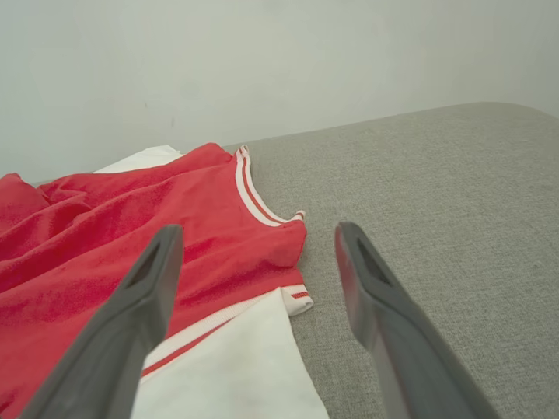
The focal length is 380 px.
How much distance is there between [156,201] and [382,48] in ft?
1.450

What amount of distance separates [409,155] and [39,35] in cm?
54.6

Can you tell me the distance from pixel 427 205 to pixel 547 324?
0.380 feet

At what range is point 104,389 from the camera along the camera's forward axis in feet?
0.208

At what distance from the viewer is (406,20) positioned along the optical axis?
56.9 cm

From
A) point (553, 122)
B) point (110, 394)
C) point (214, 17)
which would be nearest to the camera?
point (110, 394)

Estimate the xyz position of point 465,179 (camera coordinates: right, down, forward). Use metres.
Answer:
(0.151, -0.025, 0.309)

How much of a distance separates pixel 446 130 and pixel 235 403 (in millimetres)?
355

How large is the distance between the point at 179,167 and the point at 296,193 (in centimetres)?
13.0

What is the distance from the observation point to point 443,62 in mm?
600

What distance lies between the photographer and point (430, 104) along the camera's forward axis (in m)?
0.630

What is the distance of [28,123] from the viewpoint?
1.985 ft

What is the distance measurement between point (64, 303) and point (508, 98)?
2.279ft

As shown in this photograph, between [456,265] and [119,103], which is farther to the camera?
[119,103]

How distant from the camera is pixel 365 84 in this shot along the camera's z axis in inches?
23.96

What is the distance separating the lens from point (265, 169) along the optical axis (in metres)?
0.377

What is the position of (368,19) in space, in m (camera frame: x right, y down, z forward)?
(0.131, -0.279, 0.566)

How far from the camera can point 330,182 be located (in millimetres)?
331

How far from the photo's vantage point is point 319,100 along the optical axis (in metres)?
0.616

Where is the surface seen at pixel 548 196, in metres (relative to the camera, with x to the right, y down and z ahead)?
(0.198, -0.010, 0.278)

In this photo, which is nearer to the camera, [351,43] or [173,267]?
[173,267]

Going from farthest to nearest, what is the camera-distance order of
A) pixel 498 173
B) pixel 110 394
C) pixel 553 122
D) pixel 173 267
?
pixel 553 122, pixel 498 173, pixel 173 267, pixel 110 394

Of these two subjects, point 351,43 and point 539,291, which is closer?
point 539,291
